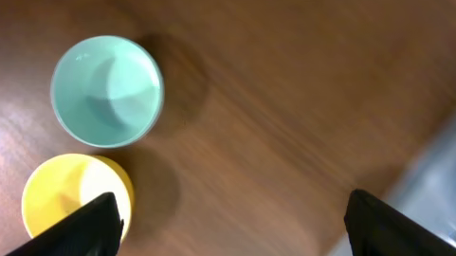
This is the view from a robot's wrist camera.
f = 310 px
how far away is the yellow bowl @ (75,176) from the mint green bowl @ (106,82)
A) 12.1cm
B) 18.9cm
A
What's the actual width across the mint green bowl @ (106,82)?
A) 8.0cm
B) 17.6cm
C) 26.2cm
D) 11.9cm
D
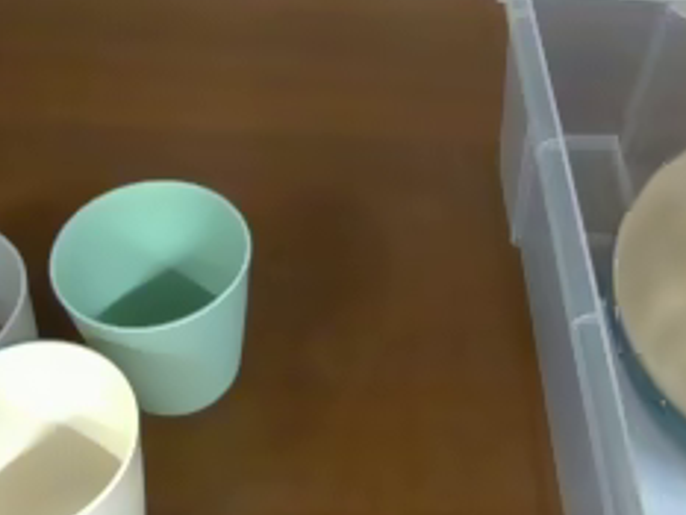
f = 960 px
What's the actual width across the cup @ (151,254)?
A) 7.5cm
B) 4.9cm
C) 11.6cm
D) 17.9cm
A
